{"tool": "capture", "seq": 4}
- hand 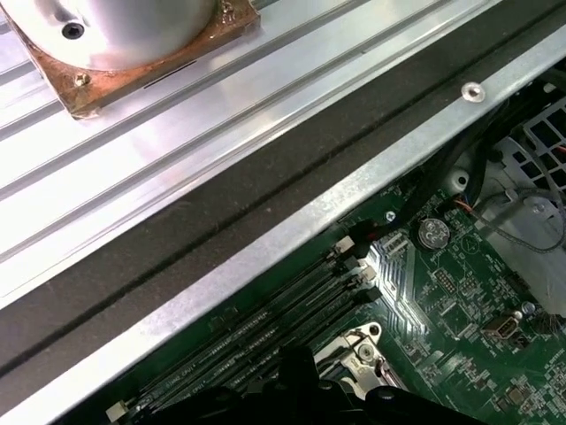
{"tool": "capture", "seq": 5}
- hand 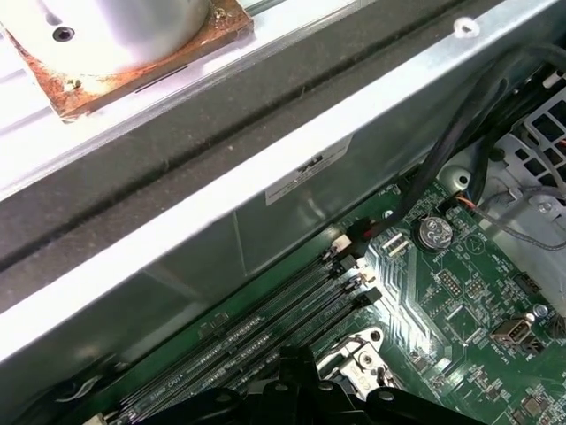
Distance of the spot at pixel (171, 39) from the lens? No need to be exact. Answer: 24 cm
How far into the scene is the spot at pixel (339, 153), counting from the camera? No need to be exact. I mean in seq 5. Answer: 11 cm
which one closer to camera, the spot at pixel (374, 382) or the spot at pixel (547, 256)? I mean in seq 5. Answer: the spot at pixel (374, 382)
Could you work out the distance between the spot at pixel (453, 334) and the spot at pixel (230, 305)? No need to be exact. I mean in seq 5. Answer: 12 cm
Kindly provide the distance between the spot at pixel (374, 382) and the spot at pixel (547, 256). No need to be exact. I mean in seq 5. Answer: 15 cm
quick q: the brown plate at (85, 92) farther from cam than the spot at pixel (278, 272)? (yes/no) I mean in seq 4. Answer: yes
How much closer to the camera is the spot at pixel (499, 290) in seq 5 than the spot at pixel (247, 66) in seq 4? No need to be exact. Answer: 6 cm
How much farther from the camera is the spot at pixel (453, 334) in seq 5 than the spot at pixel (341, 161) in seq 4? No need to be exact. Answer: 13 cm
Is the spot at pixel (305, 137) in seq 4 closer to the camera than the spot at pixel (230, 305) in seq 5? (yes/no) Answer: yes
